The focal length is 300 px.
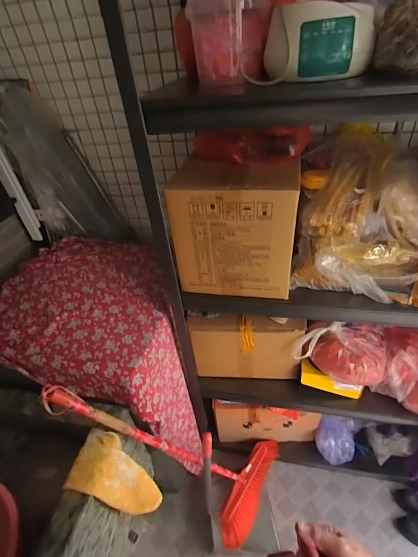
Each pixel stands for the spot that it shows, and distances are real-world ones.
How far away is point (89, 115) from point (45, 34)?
22.4 cm

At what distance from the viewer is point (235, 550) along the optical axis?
1064 mm

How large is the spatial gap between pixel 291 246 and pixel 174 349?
461 mm

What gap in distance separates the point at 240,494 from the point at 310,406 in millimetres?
435

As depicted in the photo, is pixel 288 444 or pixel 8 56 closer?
pixel 8 56

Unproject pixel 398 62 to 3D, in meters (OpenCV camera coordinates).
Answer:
(0.283, -0.324, 0.455)

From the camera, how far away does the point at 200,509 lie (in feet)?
3.807

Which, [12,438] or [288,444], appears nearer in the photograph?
[12,438]

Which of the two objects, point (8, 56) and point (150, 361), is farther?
point (8, 56)

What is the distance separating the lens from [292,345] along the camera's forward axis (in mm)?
931

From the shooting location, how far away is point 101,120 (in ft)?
3.347

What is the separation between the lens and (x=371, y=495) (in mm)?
1134

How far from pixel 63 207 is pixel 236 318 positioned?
0.715m

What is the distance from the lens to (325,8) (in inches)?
18.11

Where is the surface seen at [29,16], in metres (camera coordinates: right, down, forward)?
(-0.511, -0.746, 0.864)

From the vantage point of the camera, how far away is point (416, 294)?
0.679 m

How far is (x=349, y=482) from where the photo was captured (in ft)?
3.858

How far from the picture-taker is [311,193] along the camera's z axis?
80.8cm

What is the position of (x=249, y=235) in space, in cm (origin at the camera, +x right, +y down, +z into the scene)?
(8.8, -9.3, 65.6)

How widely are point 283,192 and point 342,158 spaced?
31.4 cm

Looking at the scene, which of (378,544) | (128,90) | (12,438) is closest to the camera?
(128,90)

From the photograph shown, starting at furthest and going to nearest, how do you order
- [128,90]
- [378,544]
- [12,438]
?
1. [378,544]
2. [12,438]
3. [128,90]

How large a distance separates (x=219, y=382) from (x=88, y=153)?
940mm
